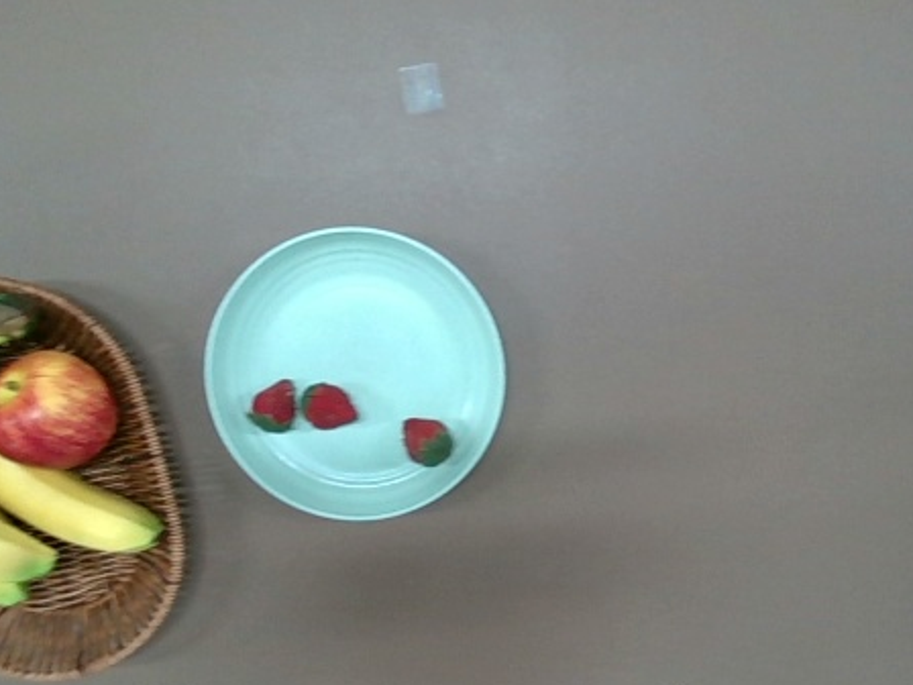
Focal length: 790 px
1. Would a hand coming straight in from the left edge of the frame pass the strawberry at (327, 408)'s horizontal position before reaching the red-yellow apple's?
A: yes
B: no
B
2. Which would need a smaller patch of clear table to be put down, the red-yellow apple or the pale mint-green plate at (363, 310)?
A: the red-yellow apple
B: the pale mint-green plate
A
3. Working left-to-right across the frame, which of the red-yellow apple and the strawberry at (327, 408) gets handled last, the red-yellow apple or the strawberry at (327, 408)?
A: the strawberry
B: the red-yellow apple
A
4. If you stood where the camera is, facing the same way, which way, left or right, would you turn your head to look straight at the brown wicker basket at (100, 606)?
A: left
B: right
A
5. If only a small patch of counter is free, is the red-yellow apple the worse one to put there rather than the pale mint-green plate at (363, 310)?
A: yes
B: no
B
